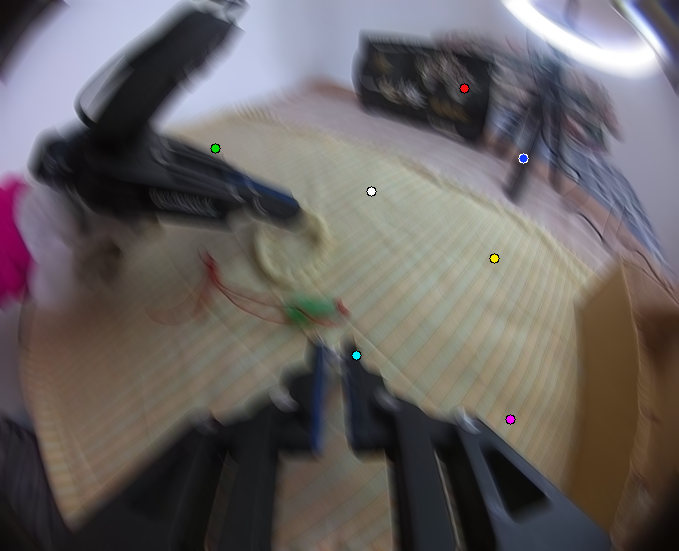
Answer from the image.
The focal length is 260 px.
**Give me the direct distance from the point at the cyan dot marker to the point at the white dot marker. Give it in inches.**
6.4 inches

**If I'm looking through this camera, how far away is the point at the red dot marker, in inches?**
10.5 inches

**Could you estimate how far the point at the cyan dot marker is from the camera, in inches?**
4.1 inches

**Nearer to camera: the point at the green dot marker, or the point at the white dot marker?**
The point at the white dot marker

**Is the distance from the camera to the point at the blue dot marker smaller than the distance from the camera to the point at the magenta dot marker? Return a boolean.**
False

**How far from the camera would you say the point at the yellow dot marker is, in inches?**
6.9 inches

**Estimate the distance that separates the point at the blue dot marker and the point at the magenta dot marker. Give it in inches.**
11.0 inches

